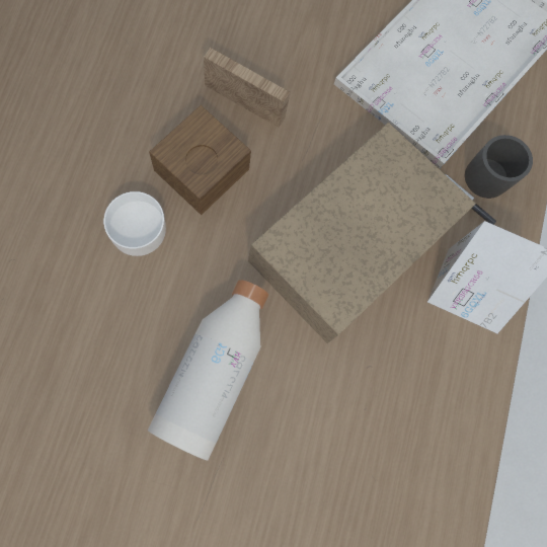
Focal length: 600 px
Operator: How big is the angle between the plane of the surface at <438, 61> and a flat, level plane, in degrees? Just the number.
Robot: 0
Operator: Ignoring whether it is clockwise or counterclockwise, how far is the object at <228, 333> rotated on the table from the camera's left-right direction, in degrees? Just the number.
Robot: 65
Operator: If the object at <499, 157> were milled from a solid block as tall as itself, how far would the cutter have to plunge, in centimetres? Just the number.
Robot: 4.2
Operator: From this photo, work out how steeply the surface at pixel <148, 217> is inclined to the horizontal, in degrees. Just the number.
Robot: 0
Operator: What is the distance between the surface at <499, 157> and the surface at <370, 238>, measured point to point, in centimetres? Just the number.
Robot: 17.7
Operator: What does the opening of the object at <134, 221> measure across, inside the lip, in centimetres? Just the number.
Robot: 5.2
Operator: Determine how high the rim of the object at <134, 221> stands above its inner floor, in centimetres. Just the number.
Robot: 2.0
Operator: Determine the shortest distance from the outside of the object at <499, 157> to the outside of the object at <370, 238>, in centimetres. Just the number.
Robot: 3.8
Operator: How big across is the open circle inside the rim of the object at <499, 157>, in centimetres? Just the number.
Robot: 3.8
